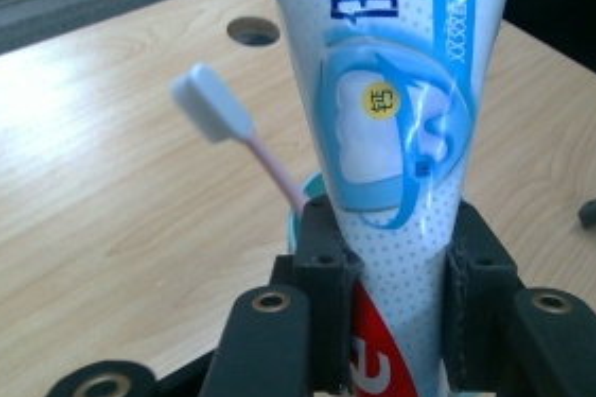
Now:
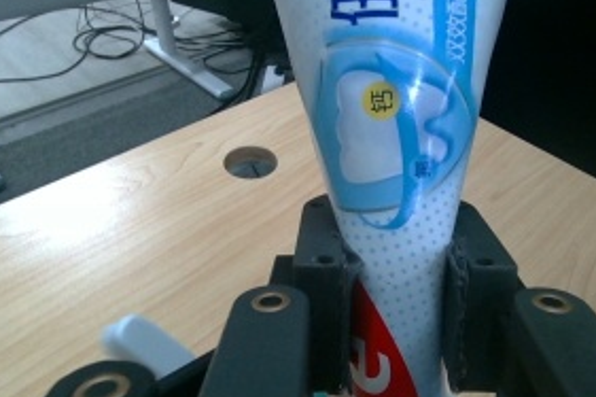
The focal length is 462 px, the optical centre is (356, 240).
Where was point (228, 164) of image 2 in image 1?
[231, 31]
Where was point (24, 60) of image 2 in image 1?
out of view
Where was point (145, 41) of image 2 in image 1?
out of view
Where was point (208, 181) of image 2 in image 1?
[212, 46]
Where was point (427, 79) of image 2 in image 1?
moved
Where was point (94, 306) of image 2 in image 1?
[112, 151]
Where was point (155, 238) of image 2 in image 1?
[165, 95]
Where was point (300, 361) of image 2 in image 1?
on the gripper
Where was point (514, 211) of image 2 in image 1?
[507, 91]
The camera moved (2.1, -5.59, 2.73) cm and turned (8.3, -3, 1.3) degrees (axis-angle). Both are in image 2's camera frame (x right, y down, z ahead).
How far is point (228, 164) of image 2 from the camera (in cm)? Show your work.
Same point in image 1: (231, 31)
Lens distortion: small
With the camera's turn undone = (231, 31) rotated by (-8.3, 3, -1.3) degrees = (259, 112)
Shift in y = 112 - 164 = -52 px
Pixels from centre = 112 - 240 = -128 px
Depth = (focal length × move down - pixels from centre × move ahead) / shift = (462 × (-5.59) - (-128) × 2.73) / (-52) = (-2582.58 - (-349.44)) / (-52) = -2233.14 / (-52) = 42.9 cm
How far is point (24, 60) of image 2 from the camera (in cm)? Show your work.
Same point in image 1: out of view, so can't triangulate
Depth ≈ 151.2 cm
